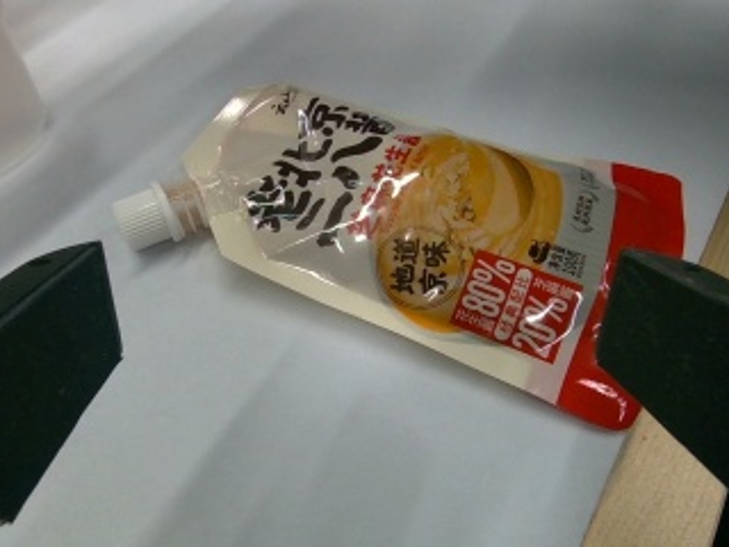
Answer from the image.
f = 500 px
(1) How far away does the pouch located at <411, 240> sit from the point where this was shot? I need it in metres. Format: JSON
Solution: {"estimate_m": 0.147}
